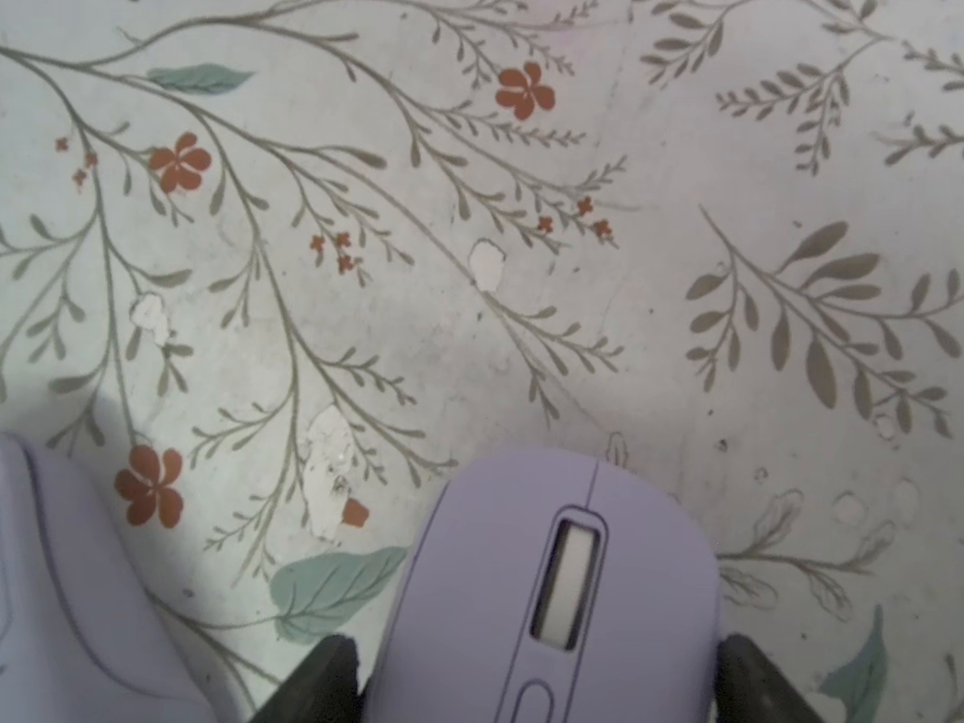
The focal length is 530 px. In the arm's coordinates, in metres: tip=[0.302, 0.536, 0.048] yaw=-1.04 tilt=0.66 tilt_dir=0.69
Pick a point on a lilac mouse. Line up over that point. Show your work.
Lilac mouse: at (490, 602)
Spot straight below the gripper: (538, 672)
Gap right in the picture ≈ -0.005 m
Gap up in the picture ≈ 0.015 m
Picture right, in the arm's axes = (cos(yaw), sin(yaw)) = (cos(-1.04), sin(-1.04)) = (0.506, -0.862)
Picture up, in the arm's axes = (-sin(yaw), cos(yaw)) = (0.862, 0.506)
Move = gap right * picture right + gap up * picture up = -0.005 * (0.506, -0.862) + 0.015 * (0.862, 0.506) = (0.010, 0.012) m
Target = tip + move = (0.302, 0.536) + (0.010, 0.012) = (0.312, 0.548) m
Distance to move = sqrt(0.010^2 + 0.012^2) = 0.016 m
Lined up before the move (within 0.02 m)? 0.016 < 0.02, so yes
